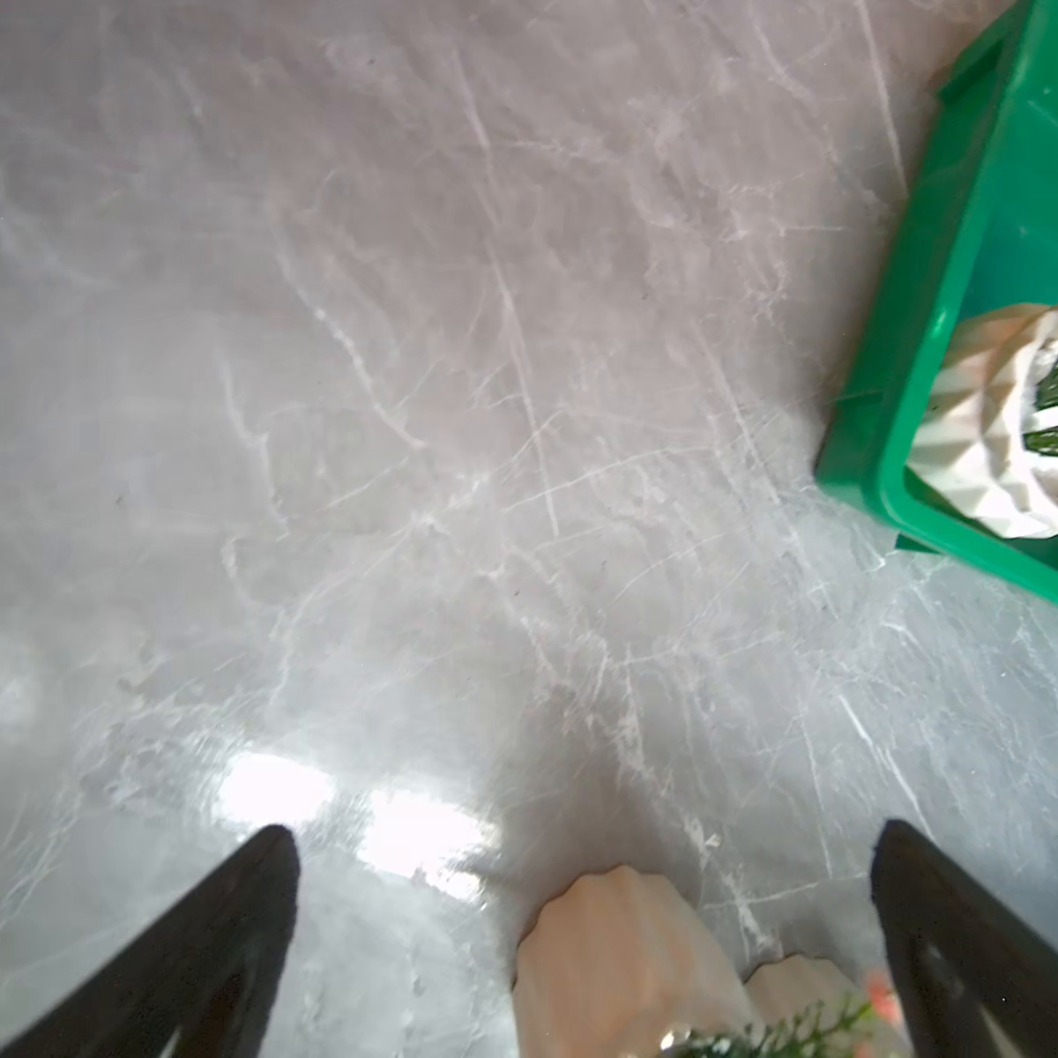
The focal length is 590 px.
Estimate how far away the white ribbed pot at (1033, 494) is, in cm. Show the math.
Actual size ≈ 8.6 cm
Edges: (968, 320), (1051, 536)
Apparent size = √((1051 − 968)² + (536 − 320)²) = 231 px
Depth = focal length × actual size / apparent size = 590 × 8.6 / 231 = 22.0 cm
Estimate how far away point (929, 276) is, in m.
0.236
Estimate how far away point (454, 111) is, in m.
0.238
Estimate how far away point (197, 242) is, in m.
0.217
